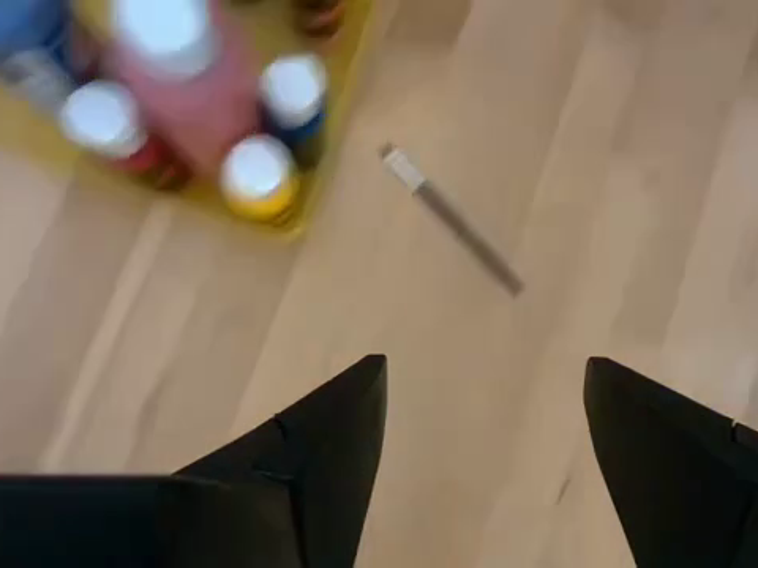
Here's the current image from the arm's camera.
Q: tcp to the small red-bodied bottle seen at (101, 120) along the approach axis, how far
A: About 13.6 centimeters along the axis.
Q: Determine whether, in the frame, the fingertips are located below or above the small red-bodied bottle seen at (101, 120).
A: In the frame, the fingertips are below the small red-bodied bottle seen at (101, 120).
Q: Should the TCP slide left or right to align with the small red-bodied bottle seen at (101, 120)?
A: Left for the small red-bodied bottle seen at (101, 120).
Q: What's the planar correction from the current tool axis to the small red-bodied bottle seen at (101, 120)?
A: Move the gripper 15.7 centimeters left and 4.9 centimeters up.
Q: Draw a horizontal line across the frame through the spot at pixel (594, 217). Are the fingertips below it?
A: Yes.
